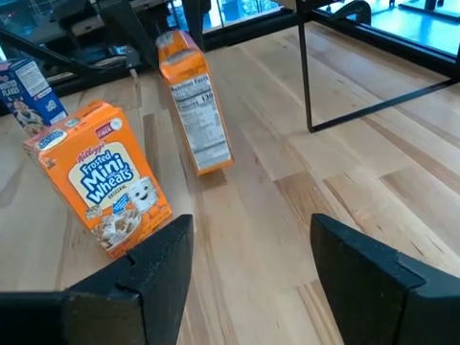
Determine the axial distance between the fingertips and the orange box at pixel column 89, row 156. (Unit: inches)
5.4 inches
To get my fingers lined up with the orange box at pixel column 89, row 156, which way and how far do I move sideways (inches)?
Left 4.7 inches
